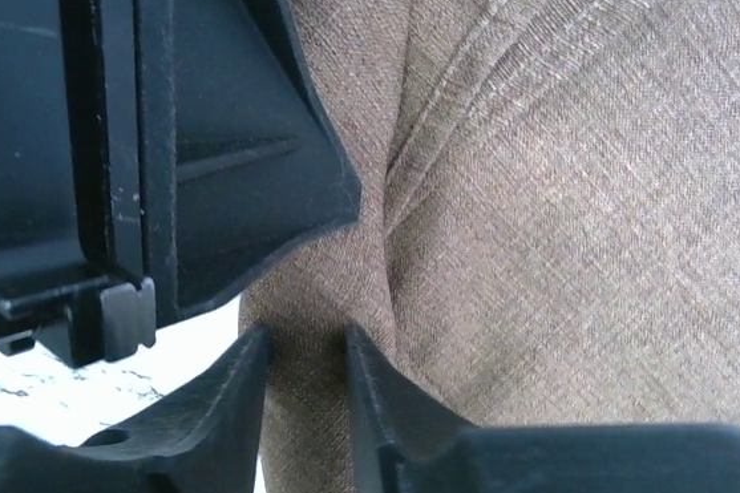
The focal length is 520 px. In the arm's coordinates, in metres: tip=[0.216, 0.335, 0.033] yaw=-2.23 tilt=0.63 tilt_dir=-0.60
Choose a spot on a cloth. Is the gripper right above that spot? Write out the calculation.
Cloth: at (537, 105)
Where the gripper would land: (305, 340)
Offset right in the picture ≈ 0.067 m
Offset up in the picture ≈ 0.064 m
Picture right, in the arm's axes = (cos(yaw), sin(yaw)) = (cos(-2.23), sin(-2.23)) = (-0.612, -0.790)
Picture up, in the arm's axes = (-sin(yaw), cos(yaw)) = (0.790, -0.612)
Move = offset right * picture right + offset up * picture up = 0.067 * (-0.612, -0.790) + 0.064 * (0.790, -0.612) = (0.010, -0.092) m
Goal = tip + move = (0.216, 0.335) + (0.010, -0.092) = (0.226, 0.243) m
Length of the move = sqrt(0.010^2 + (-0.092)^2) = 0.093 m
Lined up (within 0.02 m)? 0.093 >= 0.02, so no
